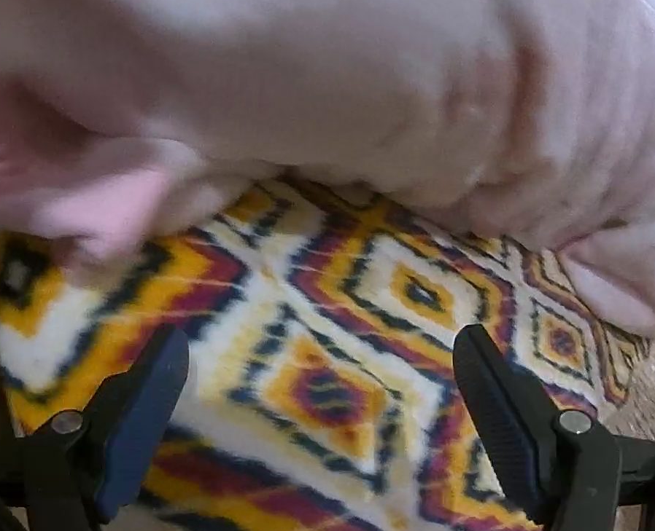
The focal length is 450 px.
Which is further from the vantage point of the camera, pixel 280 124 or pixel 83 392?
pixel 280 124

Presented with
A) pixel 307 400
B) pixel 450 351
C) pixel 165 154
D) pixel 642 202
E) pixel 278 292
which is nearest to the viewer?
pixel 165 154

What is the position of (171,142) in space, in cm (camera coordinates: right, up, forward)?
(-5.8, 4.4, 15.3)

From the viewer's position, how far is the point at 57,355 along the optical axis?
0.13 m

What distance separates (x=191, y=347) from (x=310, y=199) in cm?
14.5

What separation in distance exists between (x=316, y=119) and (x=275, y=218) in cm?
8.5

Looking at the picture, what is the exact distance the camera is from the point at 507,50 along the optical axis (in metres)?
0.16

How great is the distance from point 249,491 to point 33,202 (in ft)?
0.37

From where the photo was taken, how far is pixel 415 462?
186 millimetres

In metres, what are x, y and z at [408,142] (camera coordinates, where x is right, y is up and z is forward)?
(0.037, 0.056, 0.199)

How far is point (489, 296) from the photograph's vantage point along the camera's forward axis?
1.010ft

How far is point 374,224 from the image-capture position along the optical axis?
0.952 ft

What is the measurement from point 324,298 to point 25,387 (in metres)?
0.14

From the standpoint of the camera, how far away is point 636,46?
0.22 meters

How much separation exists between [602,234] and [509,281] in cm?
13.5

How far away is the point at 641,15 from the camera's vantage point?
21.5 cm

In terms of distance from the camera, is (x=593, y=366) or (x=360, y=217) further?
(x=593, y=366)

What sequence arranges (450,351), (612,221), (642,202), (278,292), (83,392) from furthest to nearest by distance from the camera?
(612,221) > (642,202) > (450,351) > (278,292) > (83,392)

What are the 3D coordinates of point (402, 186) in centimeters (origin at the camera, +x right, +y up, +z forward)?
(4.6, 4.8, 26.7)

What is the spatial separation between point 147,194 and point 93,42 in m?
0.05

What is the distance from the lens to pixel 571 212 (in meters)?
0.33

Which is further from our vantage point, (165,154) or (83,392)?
(165,154)

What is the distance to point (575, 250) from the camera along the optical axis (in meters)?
0.41
